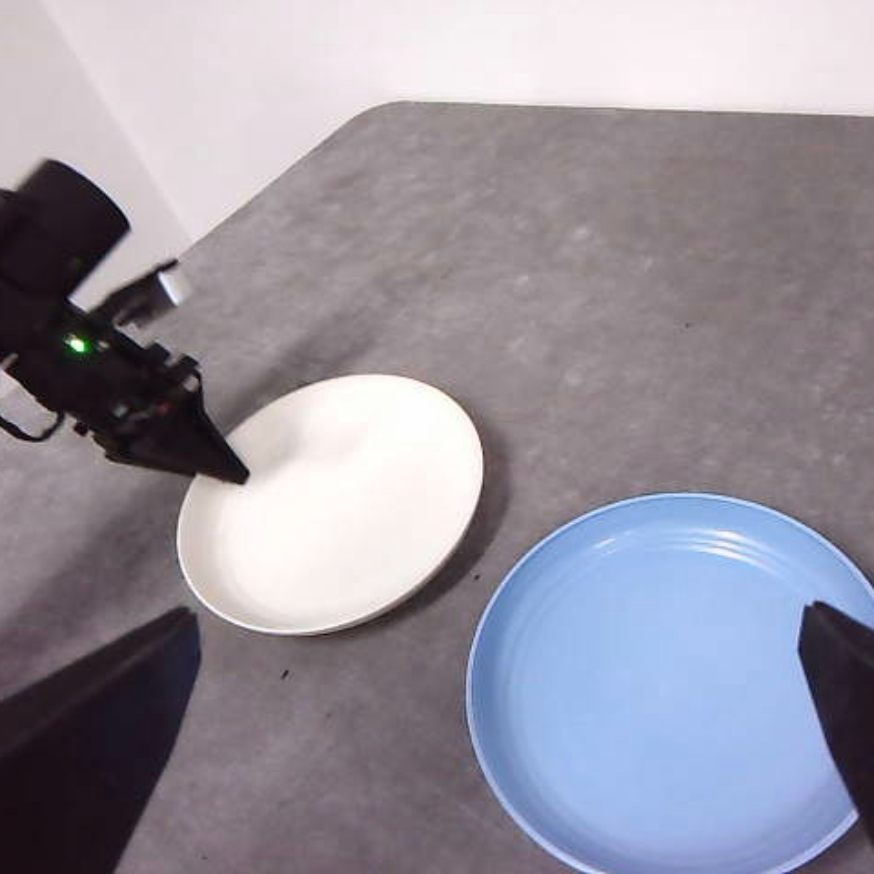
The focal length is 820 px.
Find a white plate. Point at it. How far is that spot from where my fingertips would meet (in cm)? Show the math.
Where the fingertips would meet: at (505, 631), depth ≈ 12.3 cm
White plate: at (357, 501), depth ≈ 54.8 cm
Ahead = object depth − fingertip depth = 54.8 − 12.3 = 42.5 cm
Right of the fingertips ≈ -9.5 cm
Down from the fingertips ≈ 1.5 cm
Distance = √(ahead² + right² + down²) = √(42.5² + (-9.5)² + 1.5²) = 43.6 cm
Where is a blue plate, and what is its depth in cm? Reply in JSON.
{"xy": [649, 738], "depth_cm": 38.6}
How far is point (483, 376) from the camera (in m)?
0.610
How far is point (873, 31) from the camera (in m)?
0.656
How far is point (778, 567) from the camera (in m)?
0.424
